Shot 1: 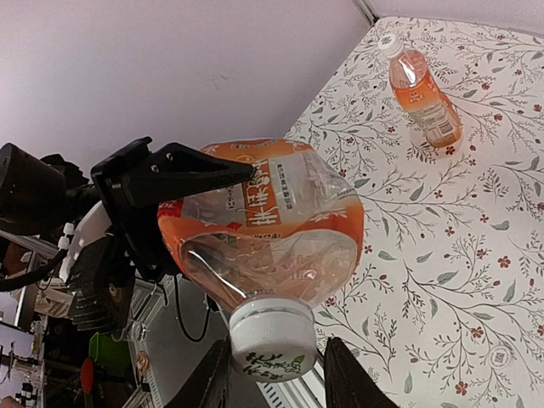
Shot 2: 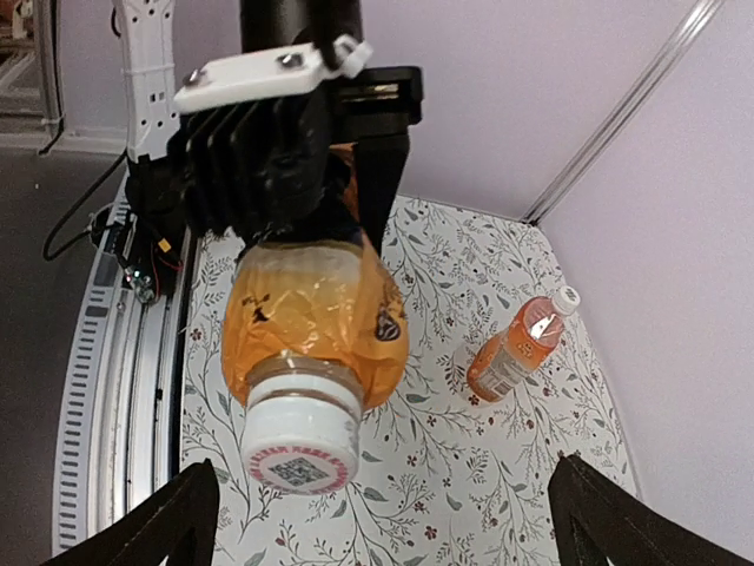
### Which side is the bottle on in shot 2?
Right

